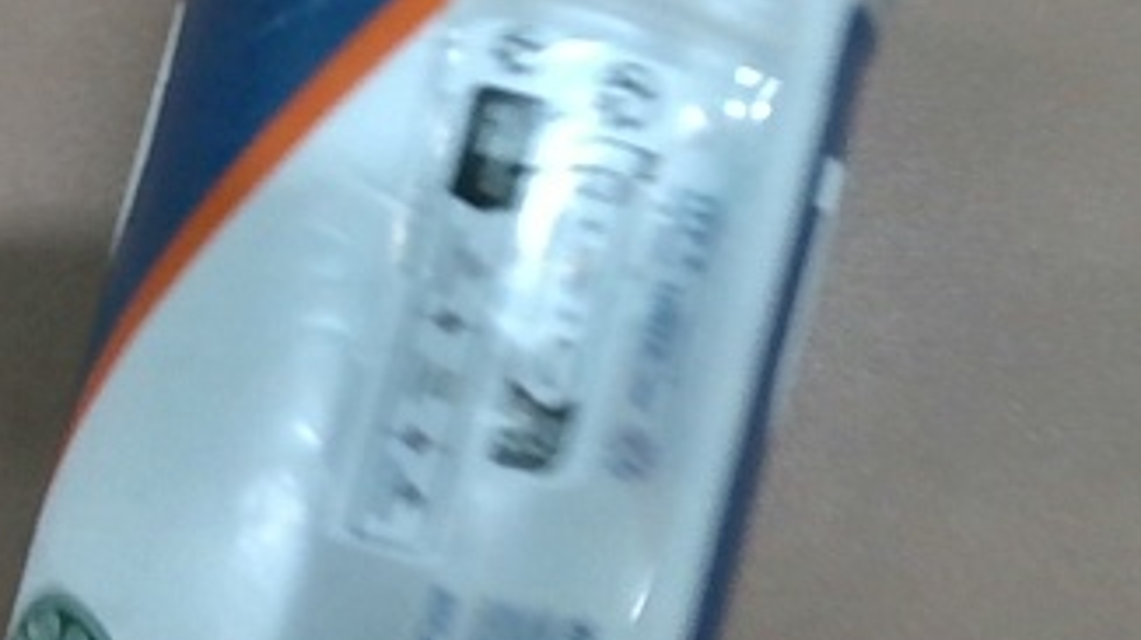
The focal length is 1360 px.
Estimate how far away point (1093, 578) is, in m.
0.20
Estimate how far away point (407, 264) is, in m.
0.12
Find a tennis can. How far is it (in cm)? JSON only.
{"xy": [428, 582], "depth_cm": 11.6}
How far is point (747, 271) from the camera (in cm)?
12.6
